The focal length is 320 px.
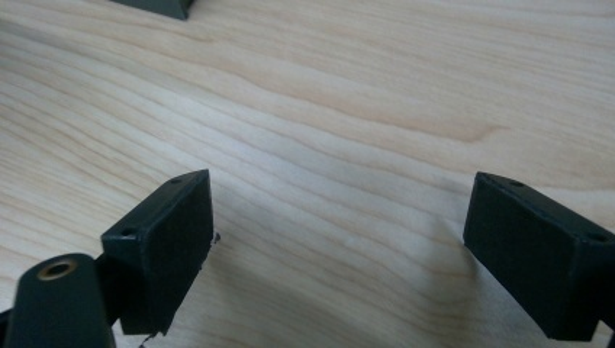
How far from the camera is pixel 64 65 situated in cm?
14.7

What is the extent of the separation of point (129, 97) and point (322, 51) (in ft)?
0.289

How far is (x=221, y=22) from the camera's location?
0.159m

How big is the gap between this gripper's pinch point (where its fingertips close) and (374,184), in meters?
0.016

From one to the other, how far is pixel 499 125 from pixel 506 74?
30 mm

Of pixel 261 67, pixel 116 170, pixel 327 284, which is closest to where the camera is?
pixel 327 284

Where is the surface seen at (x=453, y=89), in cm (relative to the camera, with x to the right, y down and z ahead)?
(6.2, -3.6, 13.3)

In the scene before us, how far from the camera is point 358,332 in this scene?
0.298ft

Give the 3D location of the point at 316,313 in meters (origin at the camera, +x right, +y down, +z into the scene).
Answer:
(0.003, 0.042, 0.093)

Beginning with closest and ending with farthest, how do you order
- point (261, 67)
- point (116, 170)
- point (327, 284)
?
point (327, 284)
point (116, 170)
point (261, 67)

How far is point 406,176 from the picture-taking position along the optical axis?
0.375ft

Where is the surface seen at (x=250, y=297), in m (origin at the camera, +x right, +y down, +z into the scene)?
(-0.017, 0.038, 0.096)

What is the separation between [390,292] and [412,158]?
0.161ft

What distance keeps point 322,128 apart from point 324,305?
0.065 m

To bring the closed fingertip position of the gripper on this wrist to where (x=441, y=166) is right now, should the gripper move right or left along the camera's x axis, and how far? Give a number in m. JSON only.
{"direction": "right", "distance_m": 0.041}

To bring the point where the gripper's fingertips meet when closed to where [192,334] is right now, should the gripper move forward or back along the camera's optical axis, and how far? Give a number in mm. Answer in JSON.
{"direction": "back", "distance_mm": 21}

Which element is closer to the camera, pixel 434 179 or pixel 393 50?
pixel 434 179

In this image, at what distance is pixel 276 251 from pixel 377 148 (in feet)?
0.176

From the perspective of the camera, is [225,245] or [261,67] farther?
[261,67]

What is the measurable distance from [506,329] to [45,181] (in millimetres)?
162

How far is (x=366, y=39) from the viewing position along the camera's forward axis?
0.150 metres

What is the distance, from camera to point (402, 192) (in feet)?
0.365

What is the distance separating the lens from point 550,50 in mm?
143

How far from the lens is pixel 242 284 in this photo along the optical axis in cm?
9.8

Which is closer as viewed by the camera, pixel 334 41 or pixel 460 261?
pixel 460 261

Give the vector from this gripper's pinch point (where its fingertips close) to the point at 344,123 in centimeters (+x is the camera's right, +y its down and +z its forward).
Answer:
(0.6, -2.6, 1.4)

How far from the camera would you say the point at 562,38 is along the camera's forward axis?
0.481 feet
